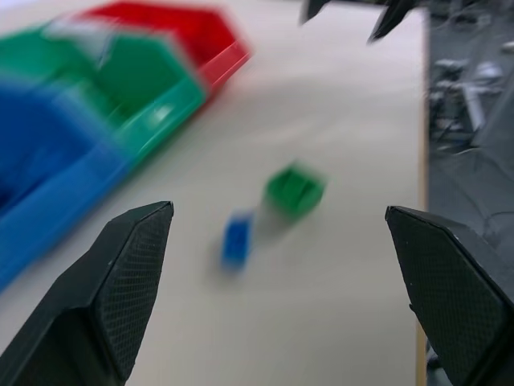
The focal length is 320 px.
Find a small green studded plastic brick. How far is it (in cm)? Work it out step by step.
Position in the image: (295, 189)
Edges: (274, 175), (317, 203)
Size in pixels = sqrt((317 - 274)^2 + (203 - 175)^2) = 51 px
Physical size: about 3.6 cm
Depth = focal length * physical size / size in pixels = 320 * 3.6 / 51 = 22.6 cm
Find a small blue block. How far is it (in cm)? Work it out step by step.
Position in the image: (238, 232)
Edges: (224, 240), (250, 243)
Size in pixels = sqrt((250 - 224)^2 + (243 - 240)^2) = 26 px
Physical size: about 1.5 cm
Depth = focal length * physical size / size in pixels = 320 * 1.5 / 26 = 18.5 cm
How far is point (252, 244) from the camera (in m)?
0.191
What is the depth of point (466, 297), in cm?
6.4
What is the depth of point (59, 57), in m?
0.294
